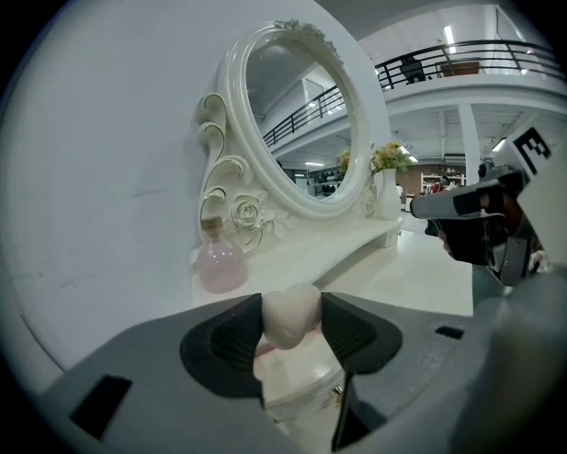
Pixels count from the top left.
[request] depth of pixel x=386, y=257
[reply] 37.4cm or so.
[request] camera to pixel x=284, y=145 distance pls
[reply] Around 455.7cm.
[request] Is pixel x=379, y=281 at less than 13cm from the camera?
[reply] no
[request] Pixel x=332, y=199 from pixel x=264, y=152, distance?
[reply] 24.4cm or so.
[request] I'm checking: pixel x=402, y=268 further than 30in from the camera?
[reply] no
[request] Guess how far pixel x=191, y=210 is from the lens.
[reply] Pixel x=191, y=210 sits about 23.9cm away.
